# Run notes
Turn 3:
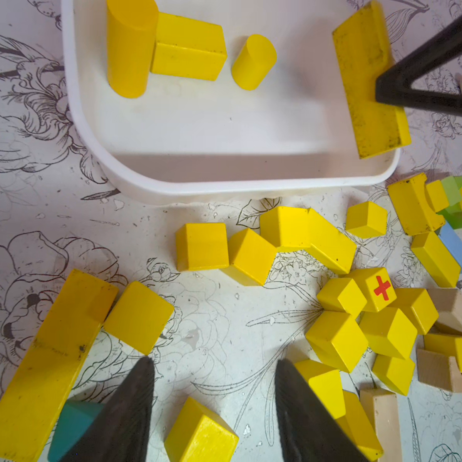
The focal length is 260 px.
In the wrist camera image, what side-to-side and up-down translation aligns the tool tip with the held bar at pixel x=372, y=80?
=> Right by 10.6 centimeters; up by 9.2 centimeters
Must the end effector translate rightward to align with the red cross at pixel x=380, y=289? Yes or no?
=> Yes
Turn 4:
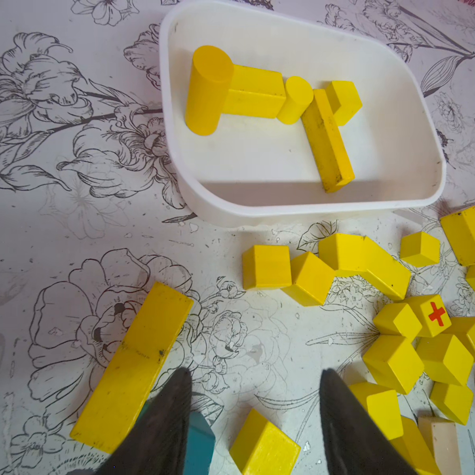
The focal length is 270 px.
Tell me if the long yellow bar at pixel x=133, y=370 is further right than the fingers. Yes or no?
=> No
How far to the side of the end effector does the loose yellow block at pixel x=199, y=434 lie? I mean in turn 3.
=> Left by 1.0 centimeters
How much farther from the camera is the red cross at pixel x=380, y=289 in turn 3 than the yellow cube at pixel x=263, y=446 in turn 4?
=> 6.1 centimeters
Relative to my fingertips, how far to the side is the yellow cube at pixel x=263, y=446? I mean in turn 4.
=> Right by 0.3 centimeters
